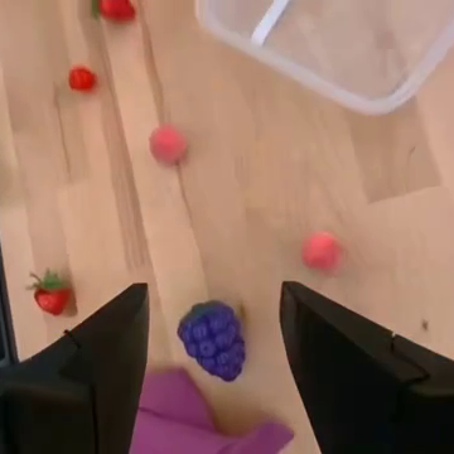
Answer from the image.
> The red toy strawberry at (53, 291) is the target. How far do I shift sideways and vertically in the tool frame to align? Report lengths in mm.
128 mm left / 140 mm down
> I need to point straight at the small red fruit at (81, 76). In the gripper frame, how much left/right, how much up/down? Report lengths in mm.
101 mm left / 56 mm up
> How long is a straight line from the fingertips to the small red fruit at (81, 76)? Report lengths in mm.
~346 mm
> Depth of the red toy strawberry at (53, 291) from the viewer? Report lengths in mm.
~395 mm
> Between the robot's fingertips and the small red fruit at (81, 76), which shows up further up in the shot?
the small red fruit at (81, 76)
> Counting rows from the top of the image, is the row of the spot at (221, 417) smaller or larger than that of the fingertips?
larger
